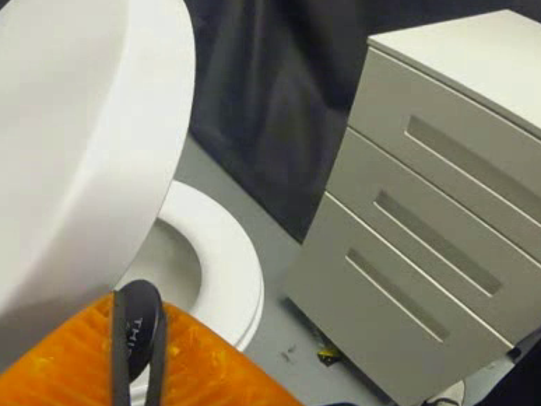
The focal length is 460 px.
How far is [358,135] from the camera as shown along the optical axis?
544mm

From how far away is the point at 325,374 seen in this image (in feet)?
2.221

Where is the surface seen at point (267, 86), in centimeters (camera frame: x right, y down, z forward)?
(0.0, -33.2, 112.3)

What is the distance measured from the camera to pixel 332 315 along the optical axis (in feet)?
2.290

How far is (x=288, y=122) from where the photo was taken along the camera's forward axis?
1.141m

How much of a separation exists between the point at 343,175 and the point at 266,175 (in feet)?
1.712

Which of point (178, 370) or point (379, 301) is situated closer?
point (178, 370)

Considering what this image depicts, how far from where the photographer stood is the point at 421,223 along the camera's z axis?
0.521 metres

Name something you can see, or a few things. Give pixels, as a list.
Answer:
- toilet lid (27,178)

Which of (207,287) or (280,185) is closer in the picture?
(207,287)

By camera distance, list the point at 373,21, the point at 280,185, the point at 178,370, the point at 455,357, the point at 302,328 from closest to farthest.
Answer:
the point at 178,370 < the point at 455,357 < the point at 302,328 < the point at 373,21 < the point at 280,185

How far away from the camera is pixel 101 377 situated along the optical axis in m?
0.101

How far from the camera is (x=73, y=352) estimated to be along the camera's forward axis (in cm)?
10.9

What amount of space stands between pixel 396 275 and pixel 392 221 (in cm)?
8.4

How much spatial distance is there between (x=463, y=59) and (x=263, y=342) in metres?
0.537

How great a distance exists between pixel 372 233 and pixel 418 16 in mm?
598

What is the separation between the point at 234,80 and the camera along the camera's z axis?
113.7cm

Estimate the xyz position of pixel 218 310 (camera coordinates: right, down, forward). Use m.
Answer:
(-0.040, 0.108, 0.393)
